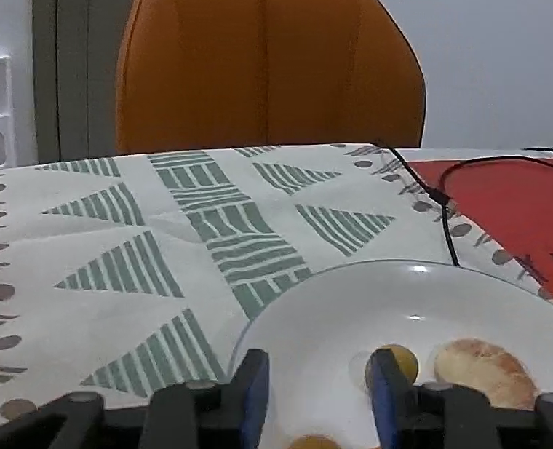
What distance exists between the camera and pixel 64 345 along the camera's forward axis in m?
0.28

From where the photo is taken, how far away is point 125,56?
0.61 metres

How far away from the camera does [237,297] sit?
32.7cm

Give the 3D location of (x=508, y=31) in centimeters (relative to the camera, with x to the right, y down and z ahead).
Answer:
(46.9, -40.1, 99.1)

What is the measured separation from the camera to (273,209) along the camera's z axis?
42.1cm

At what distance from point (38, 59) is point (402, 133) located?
118.3cm

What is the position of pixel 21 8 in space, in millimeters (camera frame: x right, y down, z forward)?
(-760, -630, 1376)

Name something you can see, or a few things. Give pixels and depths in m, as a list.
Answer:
- white plate (444, 278): 0.309 m
- patterned tablecloth (38, 270): 0.327 m
- pale segment (487, 370): 0.265 m

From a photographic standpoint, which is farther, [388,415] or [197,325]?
[197,325]

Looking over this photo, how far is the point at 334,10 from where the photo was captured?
0.78 meters

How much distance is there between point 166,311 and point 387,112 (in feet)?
1.97

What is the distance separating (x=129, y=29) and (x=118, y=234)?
362 millimetres

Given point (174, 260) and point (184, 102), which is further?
point (184, 102)

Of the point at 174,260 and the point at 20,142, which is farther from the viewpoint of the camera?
the point at 20,142

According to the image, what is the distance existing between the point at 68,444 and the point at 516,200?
0.52m

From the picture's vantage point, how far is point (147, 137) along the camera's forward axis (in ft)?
2.09

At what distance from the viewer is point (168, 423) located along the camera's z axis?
86mm

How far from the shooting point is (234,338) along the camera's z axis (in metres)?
0.30
